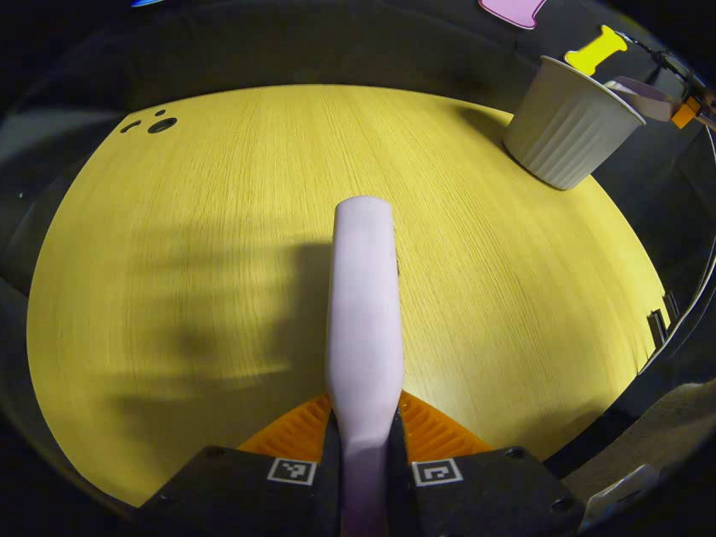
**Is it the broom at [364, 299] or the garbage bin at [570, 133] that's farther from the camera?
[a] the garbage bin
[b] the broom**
a

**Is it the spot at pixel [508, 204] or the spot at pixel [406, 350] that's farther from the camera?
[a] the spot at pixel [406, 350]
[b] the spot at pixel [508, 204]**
b

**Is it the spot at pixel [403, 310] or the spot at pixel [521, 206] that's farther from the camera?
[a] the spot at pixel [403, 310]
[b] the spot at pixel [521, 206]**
b

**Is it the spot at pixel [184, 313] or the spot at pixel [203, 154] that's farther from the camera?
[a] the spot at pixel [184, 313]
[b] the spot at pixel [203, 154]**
b

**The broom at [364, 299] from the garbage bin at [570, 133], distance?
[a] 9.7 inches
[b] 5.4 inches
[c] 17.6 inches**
c

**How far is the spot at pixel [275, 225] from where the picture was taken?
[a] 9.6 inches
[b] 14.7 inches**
a

